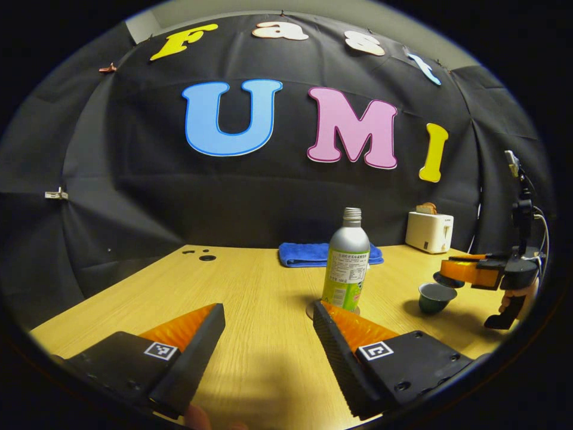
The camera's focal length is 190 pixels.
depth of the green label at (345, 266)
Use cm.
22.8
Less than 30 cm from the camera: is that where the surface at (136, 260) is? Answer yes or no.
no
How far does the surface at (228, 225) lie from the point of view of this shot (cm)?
57.1
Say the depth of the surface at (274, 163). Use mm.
540
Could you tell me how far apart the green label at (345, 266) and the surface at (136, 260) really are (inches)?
26.0
